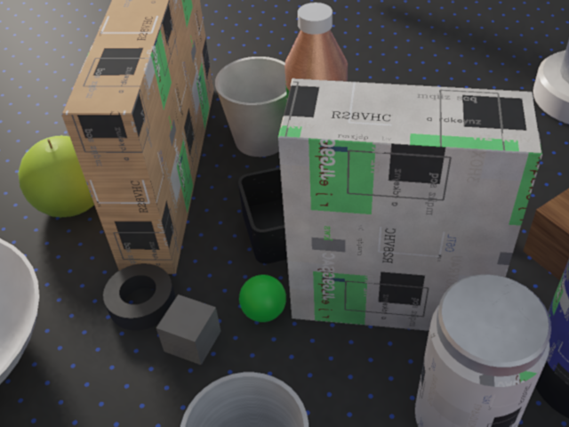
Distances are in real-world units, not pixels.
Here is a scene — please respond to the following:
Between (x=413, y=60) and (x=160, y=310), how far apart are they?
1.521 ft

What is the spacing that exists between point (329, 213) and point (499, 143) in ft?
0.419

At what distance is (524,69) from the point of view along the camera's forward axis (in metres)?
0.820

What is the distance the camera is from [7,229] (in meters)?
0.680

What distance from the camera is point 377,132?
437 millimetres

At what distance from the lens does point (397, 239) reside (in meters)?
0.494

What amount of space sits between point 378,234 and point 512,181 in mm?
105

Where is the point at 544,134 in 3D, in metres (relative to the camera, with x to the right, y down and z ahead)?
(0.287, -0.087, 0.736)

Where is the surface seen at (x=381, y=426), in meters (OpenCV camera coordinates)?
(0.075, 0.163, 0.517)

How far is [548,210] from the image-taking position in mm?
584

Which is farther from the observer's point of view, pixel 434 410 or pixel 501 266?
pixel 501 266

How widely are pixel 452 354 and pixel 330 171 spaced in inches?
5.59

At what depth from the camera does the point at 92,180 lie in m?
0.545

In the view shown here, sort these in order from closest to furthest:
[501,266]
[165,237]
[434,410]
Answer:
[434,410]
[501,266]
[165,237]

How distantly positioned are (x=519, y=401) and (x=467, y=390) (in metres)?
0.040

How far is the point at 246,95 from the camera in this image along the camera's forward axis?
746 mm

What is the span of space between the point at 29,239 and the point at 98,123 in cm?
22.1

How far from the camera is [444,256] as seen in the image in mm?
500

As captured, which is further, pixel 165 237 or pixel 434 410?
pixel 165 237

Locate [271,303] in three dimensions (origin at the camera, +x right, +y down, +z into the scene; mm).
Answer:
(-11, 75, 563)

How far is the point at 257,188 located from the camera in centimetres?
66.5

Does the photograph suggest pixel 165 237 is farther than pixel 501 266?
Yes

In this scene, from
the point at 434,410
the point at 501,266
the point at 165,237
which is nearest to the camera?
the point at 434,410
